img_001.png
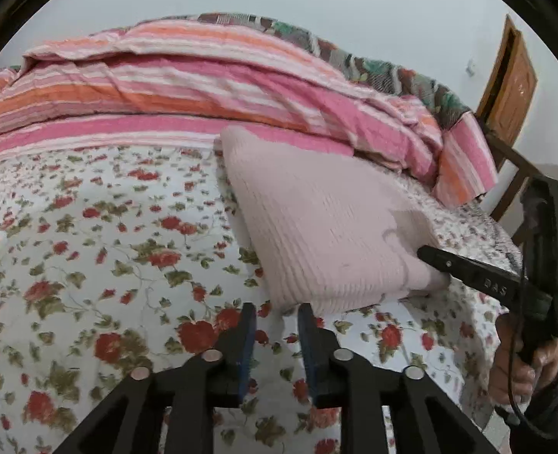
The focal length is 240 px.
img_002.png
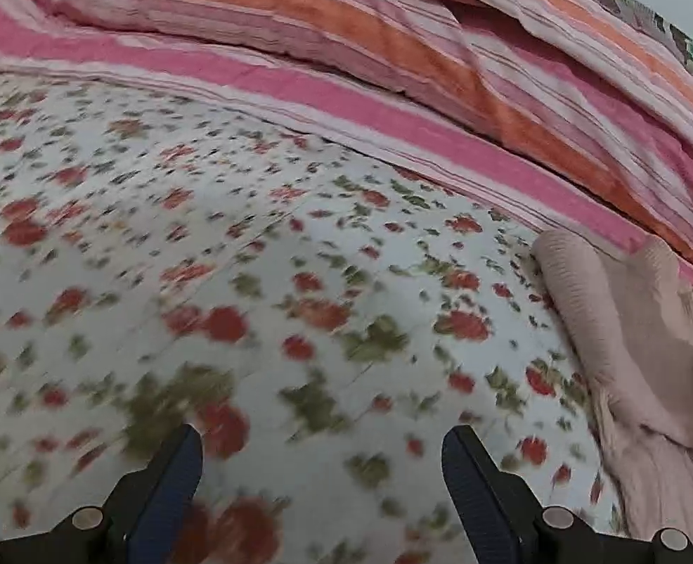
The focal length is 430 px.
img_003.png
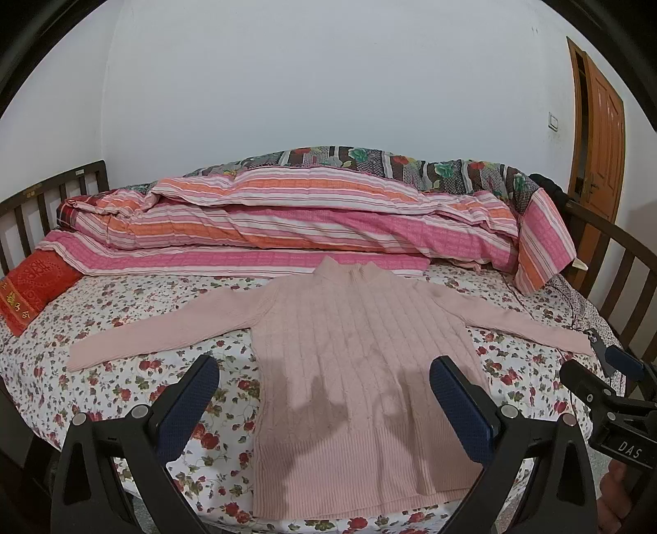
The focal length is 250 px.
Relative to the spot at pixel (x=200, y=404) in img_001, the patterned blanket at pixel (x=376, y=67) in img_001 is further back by 48.4 centimeters.
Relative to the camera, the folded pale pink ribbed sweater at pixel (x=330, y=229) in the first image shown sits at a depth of 16.7 centimeters.
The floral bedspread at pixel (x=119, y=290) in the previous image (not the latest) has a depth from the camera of 14.9 centimeters.
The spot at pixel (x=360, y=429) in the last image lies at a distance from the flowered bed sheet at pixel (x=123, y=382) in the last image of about 34.5 centimeters.
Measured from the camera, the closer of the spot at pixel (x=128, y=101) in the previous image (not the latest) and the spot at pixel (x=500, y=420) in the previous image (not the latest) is the spot at pixel (x=500, y=420) in the previous image (not the latest).
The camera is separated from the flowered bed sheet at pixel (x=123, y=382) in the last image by 26.9 centimeters.
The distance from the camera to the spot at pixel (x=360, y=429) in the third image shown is 26.4 centimeters.
